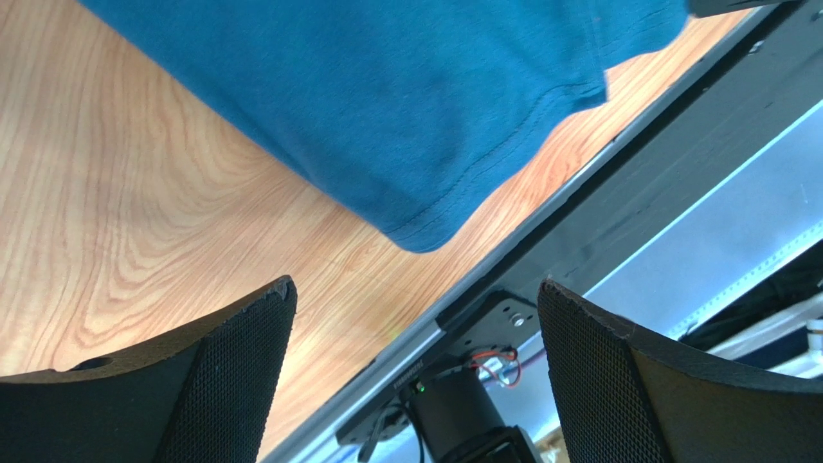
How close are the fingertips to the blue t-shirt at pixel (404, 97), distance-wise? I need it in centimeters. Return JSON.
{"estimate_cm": 6.9}
